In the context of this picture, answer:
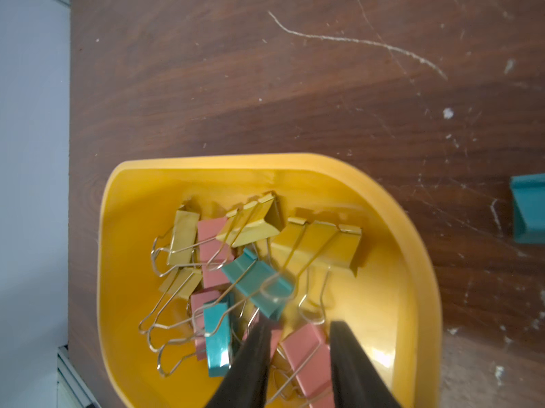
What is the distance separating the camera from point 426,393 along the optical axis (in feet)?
0.21

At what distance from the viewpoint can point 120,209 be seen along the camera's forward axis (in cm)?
21.6

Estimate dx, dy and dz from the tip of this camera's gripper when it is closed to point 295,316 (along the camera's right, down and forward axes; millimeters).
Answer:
(10, 23, 67)

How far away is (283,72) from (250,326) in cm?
18.2

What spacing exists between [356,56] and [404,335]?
15.6cm

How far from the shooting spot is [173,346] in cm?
21.4

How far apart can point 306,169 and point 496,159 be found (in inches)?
3.66

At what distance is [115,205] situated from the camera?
21.1 centimetres

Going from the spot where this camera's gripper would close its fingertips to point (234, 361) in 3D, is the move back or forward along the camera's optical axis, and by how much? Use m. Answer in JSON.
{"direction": "back", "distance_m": 0.023}

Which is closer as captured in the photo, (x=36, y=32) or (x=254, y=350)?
(x=254, y=350)

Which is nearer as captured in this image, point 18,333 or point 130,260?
point 130,260

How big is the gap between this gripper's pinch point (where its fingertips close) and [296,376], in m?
0.07

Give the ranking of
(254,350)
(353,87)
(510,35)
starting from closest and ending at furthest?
1. (254,350)
2. (510,35)
3. (353,87)

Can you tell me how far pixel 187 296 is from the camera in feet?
0.68

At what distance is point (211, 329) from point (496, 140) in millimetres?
206

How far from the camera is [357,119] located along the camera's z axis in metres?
0.14

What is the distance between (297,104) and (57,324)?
27.15 inches

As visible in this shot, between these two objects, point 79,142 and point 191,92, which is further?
point 79,142

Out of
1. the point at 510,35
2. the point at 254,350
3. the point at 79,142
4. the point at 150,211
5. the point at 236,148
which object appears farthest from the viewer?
the point at 79,142

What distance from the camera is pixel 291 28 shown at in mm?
173

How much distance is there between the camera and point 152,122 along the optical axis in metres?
0.30

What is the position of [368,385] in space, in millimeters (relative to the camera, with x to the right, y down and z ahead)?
(26, 46, 60)

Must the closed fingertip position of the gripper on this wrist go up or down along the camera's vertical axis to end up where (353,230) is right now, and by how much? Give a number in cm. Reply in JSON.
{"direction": "up", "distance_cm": 3.6}

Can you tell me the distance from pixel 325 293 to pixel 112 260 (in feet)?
0.62

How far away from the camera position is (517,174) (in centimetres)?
9.6

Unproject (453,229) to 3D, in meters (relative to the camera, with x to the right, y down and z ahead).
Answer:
(0.092, 0.012, 0.110)

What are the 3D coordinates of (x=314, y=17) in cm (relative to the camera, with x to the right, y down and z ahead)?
(3.0, -12.3, 16.1)
